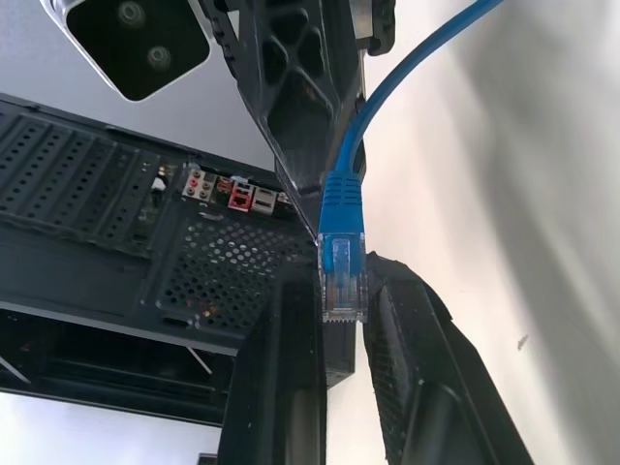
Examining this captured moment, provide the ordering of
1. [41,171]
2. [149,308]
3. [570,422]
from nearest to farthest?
1. [570,422]
2. [149,308]
3. [41,171]

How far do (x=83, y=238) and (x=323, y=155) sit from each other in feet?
0.91

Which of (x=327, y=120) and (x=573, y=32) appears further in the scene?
(x=573, y=32)

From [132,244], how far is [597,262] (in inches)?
11.53

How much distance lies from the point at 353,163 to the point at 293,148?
14 millimetres

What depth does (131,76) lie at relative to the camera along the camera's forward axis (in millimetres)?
140

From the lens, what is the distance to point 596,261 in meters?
0.13

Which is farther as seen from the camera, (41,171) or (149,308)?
(41,171)

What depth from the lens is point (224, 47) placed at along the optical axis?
0.12 m

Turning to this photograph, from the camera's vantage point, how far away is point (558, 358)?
0.432 ft

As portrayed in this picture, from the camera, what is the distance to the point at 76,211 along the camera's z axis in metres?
0.31

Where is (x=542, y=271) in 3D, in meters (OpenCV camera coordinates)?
(0.091, 0.015, 0.149)

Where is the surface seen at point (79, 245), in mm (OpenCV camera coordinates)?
(-177, 9, 291)

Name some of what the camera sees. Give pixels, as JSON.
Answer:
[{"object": "cable", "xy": [387, 87]}]

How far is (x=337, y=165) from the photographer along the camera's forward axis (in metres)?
0.08

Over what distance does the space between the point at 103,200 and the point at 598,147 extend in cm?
34.0

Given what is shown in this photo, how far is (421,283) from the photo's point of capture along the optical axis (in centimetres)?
7.6

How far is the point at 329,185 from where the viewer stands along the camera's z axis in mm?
88
